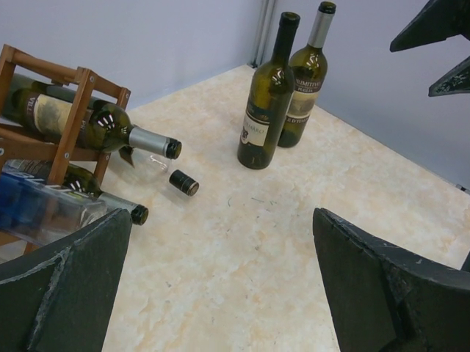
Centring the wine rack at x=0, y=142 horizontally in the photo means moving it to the right.
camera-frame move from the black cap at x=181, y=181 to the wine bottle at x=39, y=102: 0.186 metres to the left, 0.112 metres up and 0.110 metres back
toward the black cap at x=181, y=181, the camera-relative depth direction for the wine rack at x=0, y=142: farther
